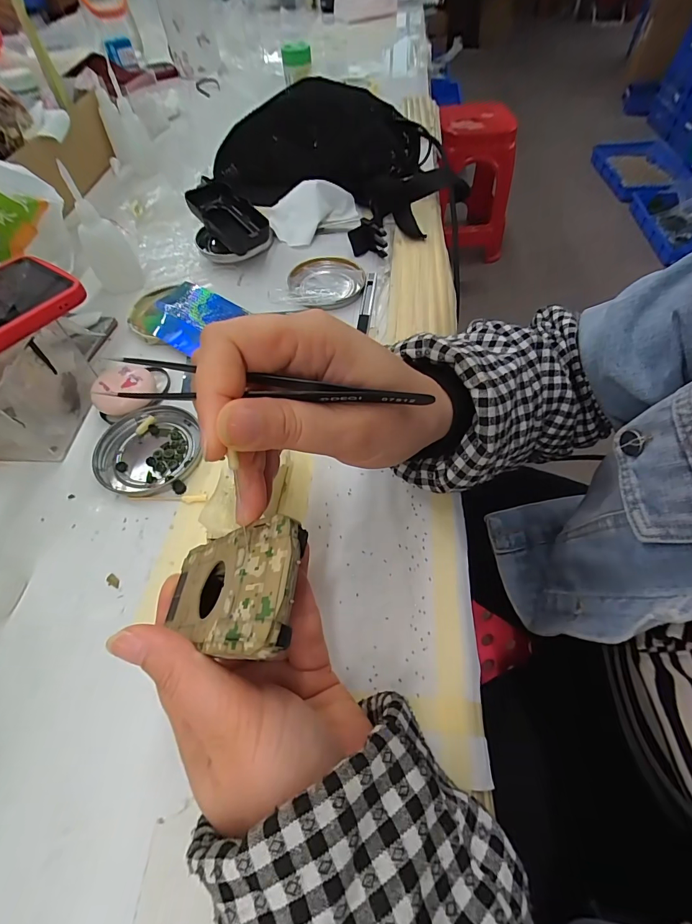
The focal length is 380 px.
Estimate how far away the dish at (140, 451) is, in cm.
29.4
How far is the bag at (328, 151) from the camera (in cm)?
47.9
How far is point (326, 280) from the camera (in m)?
0.392
